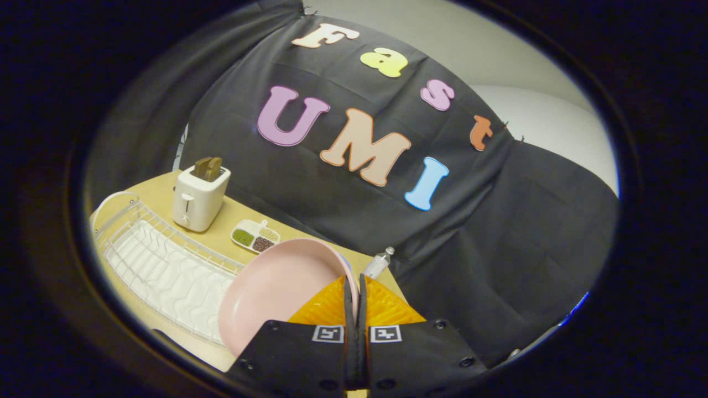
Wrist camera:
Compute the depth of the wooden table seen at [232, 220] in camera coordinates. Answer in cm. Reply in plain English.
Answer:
The wooden table seen at [232, 220] appears at a camera distance of 56.3 centimetres.
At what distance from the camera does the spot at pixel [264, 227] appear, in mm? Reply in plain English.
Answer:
The range from the camera to the spot at pixel [264, 227] is 631 millimetres.
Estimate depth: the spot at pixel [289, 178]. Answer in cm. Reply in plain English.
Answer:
The spot at pixel [289, 178] appears at a camera distance of 77.5 centimetres.
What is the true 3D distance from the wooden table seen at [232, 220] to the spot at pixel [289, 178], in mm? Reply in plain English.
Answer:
The wooden table seen at [232, 220] and the spot at pixel [289, 178] are 336 millimetres apart.
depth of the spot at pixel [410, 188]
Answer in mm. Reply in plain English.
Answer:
Along the camera's viewing axis, the spot at pixel [410, 188] is 883 millimetres out.
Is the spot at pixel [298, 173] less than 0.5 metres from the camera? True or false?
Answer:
False.
